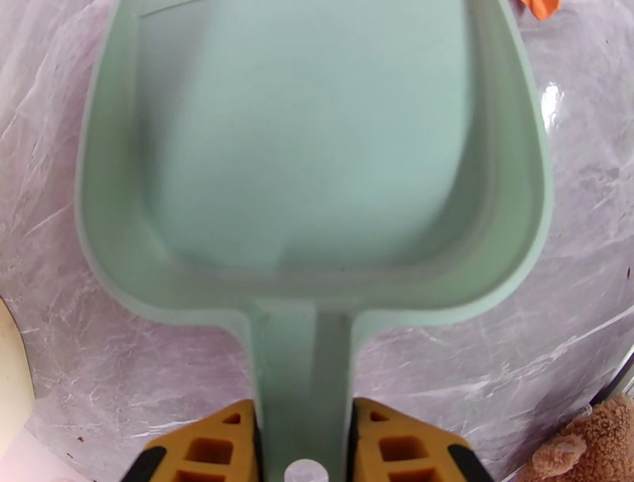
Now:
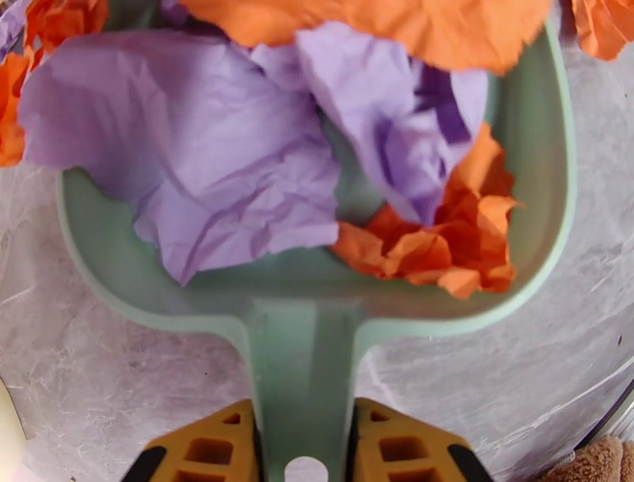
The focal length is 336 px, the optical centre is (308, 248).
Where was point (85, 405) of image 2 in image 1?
[106, 333]
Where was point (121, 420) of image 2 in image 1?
[143, 345]
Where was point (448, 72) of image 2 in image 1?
out of view
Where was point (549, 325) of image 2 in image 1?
[559, 235]
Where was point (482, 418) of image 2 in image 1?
[503, 335]
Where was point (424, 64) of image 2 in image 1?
out of view
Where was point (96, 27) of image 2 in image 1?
out of view
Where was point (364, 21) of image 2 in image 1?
out of view
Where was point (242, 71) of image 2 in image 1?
out of view
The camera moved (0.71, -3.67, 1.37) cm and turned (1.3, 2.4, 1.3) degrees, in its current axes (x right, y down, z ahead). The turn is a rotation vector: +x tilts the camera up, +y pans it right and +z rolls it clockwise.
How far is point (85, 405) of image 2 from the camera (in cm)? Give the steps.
Match in image 1: (106, 333)
Lens distortion: too large to triangulate
Depth by eye ≈ 14.6 cm
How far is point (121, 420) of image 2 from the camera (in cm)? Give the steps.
Match in image 1: (143, 345)
Lens distortion: too large to triangulate
Depth by eye ≈ 14.5 cm
